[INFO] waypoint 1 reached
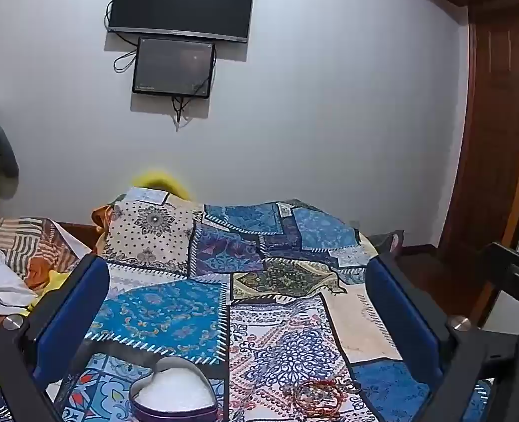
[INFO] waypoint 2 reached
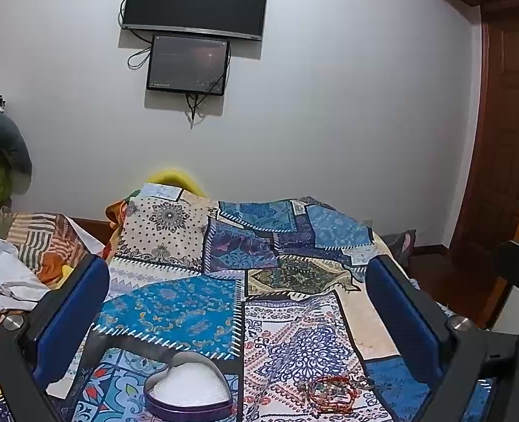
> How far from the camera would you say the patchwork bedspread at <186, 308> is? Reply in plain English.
48 centimetres.
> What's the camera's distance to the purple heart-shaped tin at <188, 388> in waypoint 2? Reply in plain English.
It's 32 centimetres away.
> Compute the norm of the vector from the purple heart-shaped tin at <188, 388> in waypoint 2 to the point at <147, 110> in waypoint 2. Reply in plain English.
About 145 centimetres apart.
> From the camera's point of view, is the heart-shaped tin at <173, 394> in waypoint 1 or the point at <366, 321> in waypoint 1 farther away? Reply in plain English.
The point at <366, 321> in waypoint 1 lies farther out.
